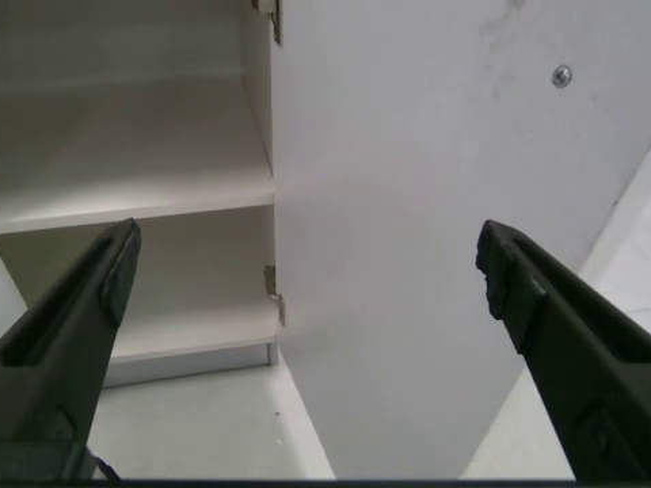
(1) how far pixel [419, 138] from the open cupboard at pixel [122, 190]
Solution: The estimated distance from the open cupboard at pixel [122, 190] to pixel [419, 138] is 42.1cm.
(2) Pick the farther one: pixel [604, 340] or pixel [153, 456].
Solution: Looking at pixel [604, 340] and pixel [153, 456], the one further back is pixel [153, 456].
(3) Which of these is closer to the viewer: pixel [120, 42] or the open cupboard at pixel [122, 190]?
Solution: In this photo, of pixel [120, 42] and the open cupboard at pixel [122, 190], the one closer to the camera is the open cupboard at pixel [122, 190].
